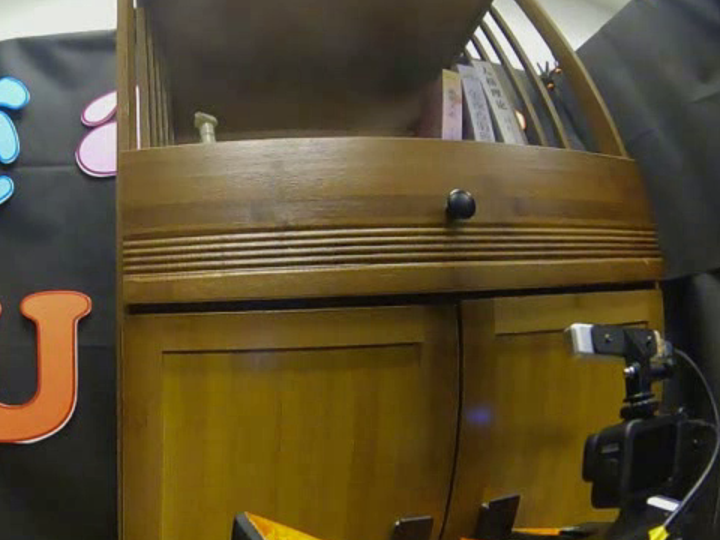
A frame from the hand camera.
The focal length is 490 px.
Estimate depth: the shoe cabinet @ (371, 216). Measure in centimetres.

38.1cm

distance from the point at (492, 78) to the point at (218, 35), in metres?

0.456m

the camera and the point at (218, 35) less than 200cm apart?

yes

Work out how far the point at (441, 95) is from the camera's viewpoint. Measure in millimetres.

710mm

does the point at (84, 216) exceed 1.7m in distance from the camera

no

